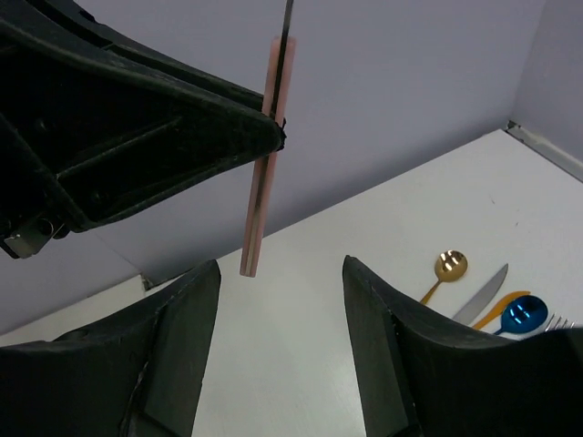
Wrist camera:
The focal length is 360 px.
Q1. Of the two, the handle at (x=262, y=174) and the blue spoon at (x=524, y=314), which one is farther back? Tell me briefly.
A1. Farther: the blue spoon

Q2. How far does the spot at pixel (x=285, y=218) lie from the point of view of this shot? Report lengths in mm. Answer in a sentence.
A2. It's roughly 642 mm from the lens.

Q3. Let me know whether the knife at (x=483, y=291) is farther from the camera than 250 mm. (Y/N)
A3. Y.

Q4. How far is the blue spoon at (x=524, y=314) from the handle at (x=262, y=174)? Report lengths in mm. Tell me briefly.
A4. Somewhere around 420 mm.

